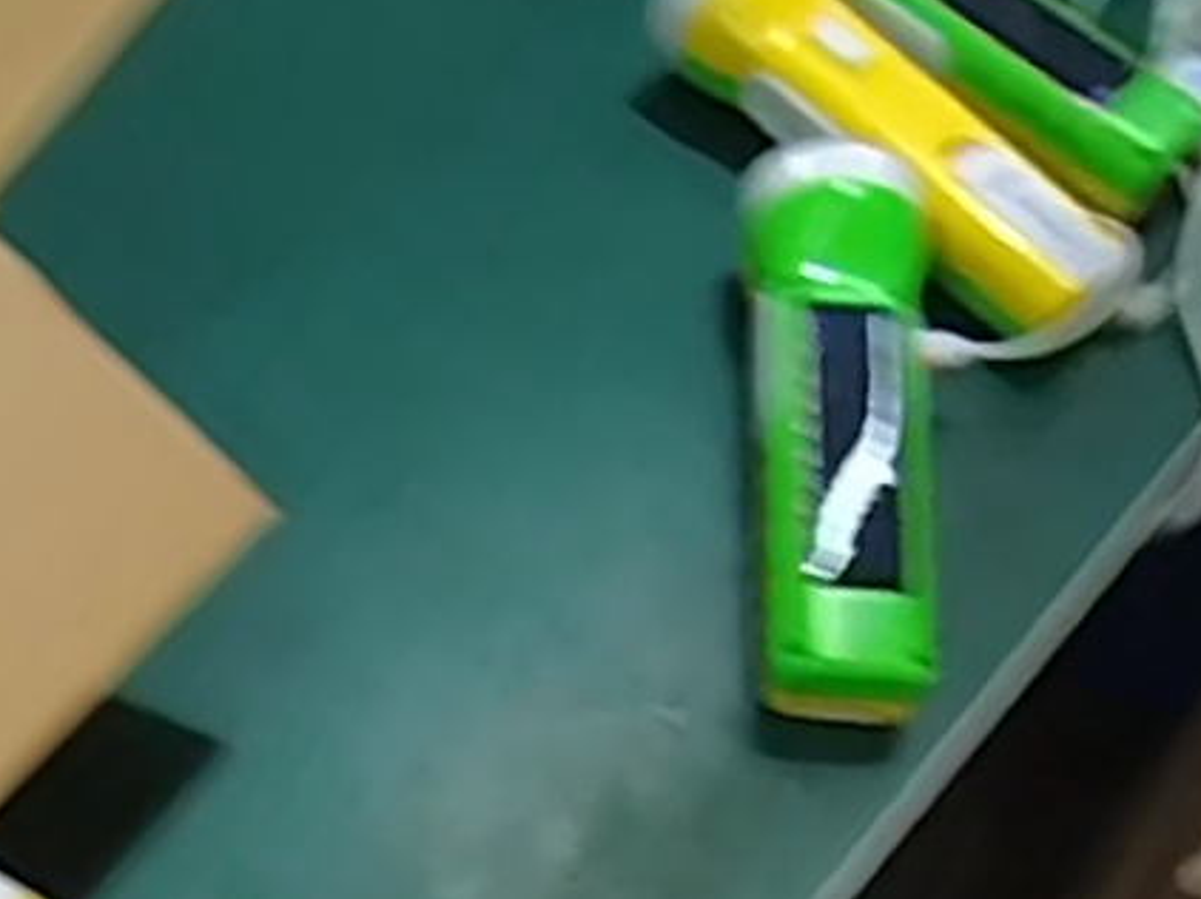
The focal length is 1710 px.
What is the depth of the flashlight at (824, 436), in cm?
47.9
